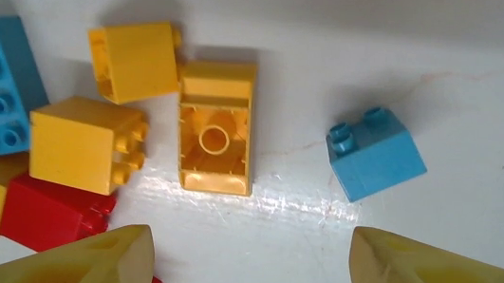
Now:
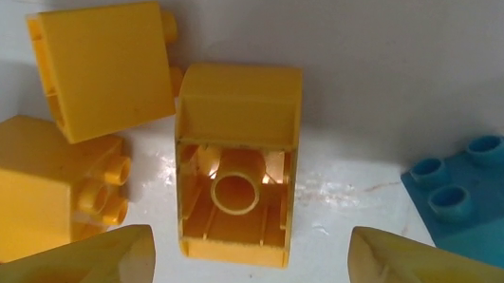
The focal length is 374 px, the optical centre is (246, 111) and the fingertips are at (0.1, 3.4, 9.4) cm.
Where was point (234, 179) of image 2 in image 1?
[214, 131]
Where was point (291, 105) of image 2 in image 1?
[249, 84]
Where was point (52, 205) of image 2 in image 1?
[101, 143]
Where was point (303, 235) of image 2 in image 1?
[263, 180]
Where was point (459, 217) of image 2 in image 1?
[344, 150]
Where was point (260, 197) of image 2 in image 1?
[231, 145]
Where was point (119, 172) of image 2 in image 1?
[140, 132]
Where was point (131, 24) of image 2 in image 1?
[153, 35]
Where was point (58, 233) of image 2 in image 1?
[103, 162]
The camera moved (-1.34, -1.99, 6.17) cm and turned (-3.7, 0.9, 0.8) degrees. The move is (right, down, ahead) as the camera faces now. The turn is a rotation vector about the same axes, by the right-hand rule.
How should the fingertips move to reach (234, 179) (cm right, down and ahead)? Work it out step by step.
Same point in image 1: (214, 131)
Lens distortion: small
Without the rotation = (214, 131) rotated by (3.7, -0.9, -0.8) degrees = (208, 107)
Disparity in y = 107 - 179 = -72 px
Pixels from centre = 107 - 111 = -4 px
Depth = (focal length * move down - pixels from centre * move ahead) / disparity = (374 * (-1.99) - (-4) * 6.17) / (-72) = (-744.26 - (-24.68)) / (-72) = -719.58 / (-72) = 10.0 cm
Right of the camera = (x - centre x) * depth / focal length = (234 - 246) * 10.0 / 374 = -0.3 cm
Down from the camera = (y - centre y) * depth / focal length = (179 - 111) * 10.0 / 374 = 1.8 cm
Offset = (right, down, depth) - fingertips = (-0.3, 1.8, 10.0) - (0.1, 3.4, 9.4) = (-0.4, -1.6, 0.6) cm
Between the fingers? maybe
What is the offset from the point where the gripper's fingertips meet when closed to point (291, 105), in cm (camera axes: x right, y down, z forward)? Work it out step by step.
Same point in image 1: (249, 84)
Lens distortion: small
Without the rotation = (249, 84) rotated by (3.7, -0.9, -0.8) degrees = (243, 60)
Disparity in x = 243 - 291 = -48 px
Pixels from centre = 243 - 246 = -3 px
Depth = (focal length * move right - pixels from centre * move ahead) / disparity = (374 * (-1.34) - (-3) * 6.17) / (-48) = (-501.16 - (-18.51)) / (-48) = -482.65 / (-48) = 10.1 cm
Right of the camera = (x - centre x) * depth / focal length = (291 - 246) * 10.1 / 374 = 1.2 cm
Down from the camera = (y - centre y) * depth / focal length = (105 - 111) * 10.1 / 374 = -0.2 cm
Offset = (right, down, depth) - fingertips = (1.2, -0.2, 10.1) - (0.1, 3.4, 9.4) = (1.1, -3.6, 0.7) cm
Between the fingers? no
